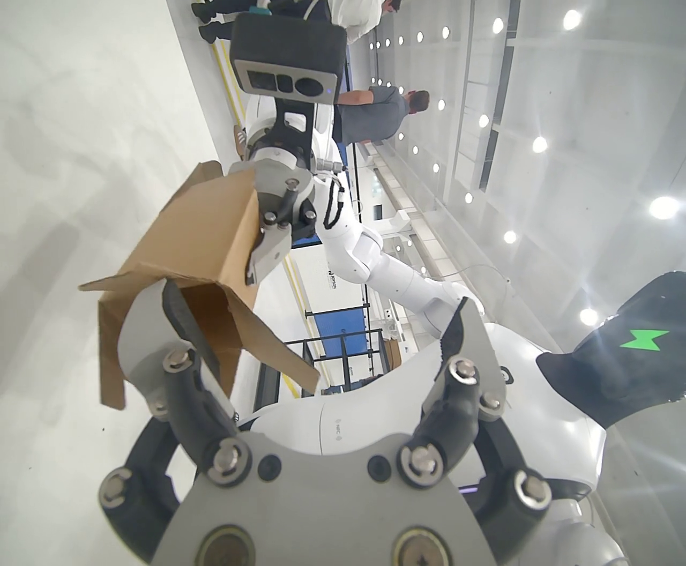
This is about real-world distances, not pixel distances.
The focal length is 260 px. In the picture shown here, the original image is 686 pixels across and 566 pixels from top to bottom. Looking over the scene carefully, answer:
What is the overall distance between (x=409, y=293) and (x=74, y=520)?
583 millimetres

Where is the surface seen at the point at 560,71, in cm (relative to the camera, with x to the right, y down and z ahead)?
(244.2, -227.3, 240.0)

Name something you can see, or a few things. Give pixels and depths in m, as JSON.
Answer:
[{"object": "carton", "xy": [203, 230], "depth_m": 0.145}]

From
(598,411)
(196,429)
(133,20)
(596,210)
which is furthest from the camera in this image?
(596,210)

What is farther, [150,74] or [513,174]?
[513,174]

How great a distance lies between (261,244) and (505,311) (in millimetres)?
4775

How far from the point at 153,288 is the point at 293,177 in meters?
0.15

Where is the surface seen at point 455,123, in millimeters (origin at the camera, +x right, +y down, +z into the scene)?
(2126, -2734, 4143)

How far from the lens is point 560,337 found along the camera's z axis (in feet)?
10.41

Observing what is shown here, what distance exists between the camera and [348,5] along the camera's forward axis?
5.590 ft

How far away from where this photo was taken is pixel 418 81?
479.3cm

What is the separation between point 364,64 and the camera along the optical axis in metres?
5.20

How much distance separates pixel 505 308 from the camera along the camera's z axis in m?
3.98

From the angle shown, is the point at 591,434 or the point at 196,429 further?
the point at 591,434

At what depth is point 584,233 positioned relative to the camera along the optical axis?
2.63 meters

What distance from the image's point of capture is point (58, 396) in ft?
0.63

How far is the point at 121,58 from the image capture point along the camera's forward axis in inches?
11.77

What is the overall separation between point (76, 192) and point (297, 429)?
50.5 cm
